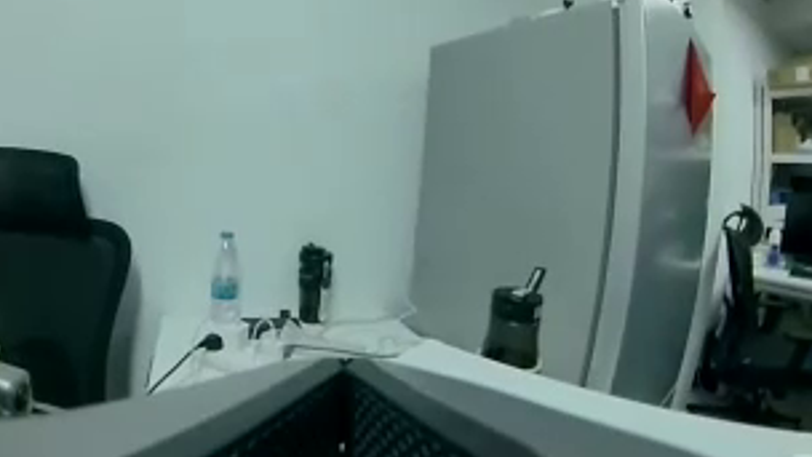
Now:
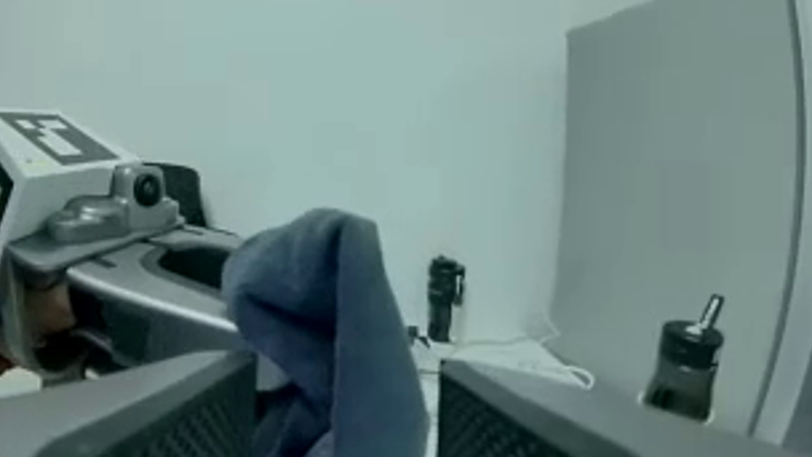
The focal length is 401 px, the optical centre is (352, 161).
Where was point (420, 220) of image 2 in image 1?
[291, 209]
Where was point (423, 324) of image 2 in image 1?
[294, 307]
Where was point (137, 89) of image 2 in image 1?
[18, 69]
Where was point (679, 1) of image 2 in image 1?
[529, 28]
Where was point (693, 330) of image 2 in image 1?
[517, 293]
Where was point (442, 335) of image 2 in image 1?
[312, 316]
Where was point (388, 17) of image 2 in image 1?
[271, 18]
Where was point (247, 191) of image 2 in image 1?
[124, 177]
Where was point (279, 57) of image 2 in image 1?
[163, 48]
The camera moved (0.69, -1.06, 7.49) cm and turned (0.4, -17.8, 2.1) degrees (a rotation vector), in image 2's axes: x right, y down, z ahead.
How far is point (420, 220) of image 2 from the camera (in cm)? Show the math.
Match in image 1: (291, 209)
Lens distortion: small
With the camera's turn undone = (291, 209) rotated by (-0.4, 17.8, -2.1) degrees = (418, 212)
Parallax in y = 212 − 220 = -8 px, too small to triangulate
Depth ≈ 93.7 cm
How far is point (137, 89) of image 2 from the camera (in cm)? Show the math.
Match in image 1: (18, 69)
Lens distortion: too large to triangulate
Depth ≈ 91.3 cm
